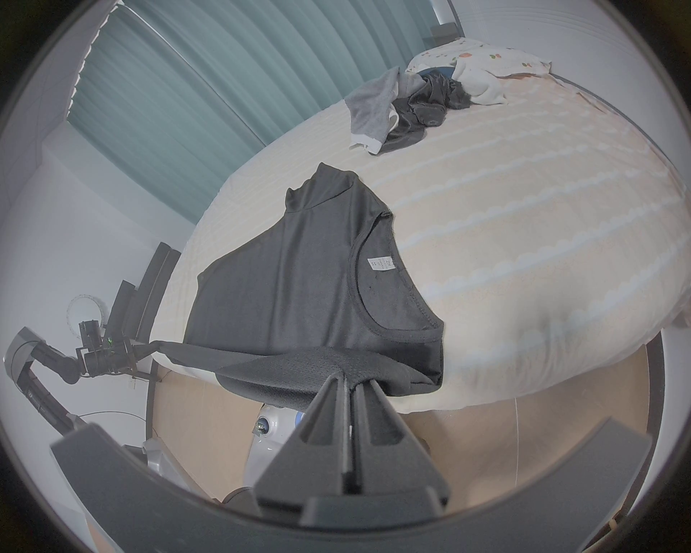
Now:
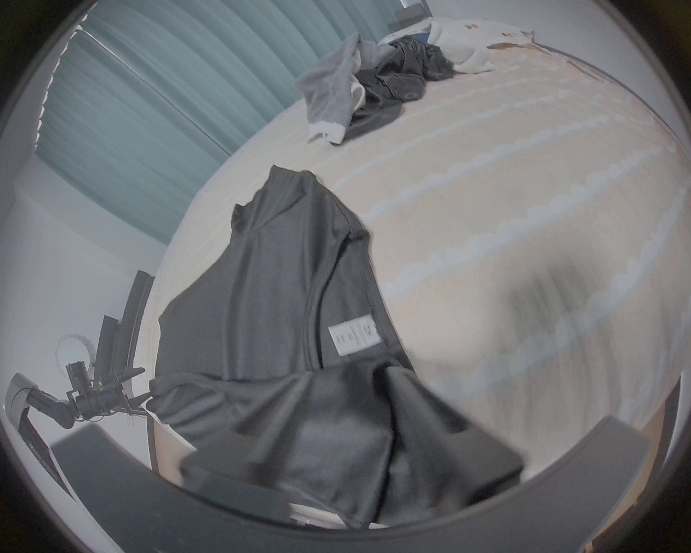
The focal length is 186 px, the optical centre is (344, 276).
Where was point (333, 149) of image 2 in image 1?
[371, 157]
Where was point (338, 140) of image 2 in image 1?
[375, 152]
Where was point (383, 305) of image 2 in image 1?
[398, 253]
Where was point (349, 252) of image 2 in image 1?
[380, 224]
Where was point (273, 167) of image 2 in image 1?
[321, 164]
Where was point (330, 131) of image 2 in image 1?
[369, 144]
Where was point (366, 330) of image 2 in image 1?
[388, 264]
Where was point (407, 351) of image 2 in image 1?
[409, 276]
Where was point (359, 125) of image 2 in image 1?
[392, 142]
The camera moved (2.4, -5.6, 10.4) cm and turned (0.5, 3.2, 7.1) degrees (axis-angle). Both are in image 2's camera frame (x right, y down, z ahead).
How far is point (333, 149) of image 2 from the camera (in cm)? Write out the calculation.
Same point in image 1: (371, 157)
Lens distortion: too large to triangulate
Depth ≈ 27.2 cm
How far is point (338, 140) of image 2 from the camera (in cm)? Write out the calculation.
Same point in image 1: (375, 152)
Lens distortion: too large to triangulate
Depth ≈ 25.1 cm
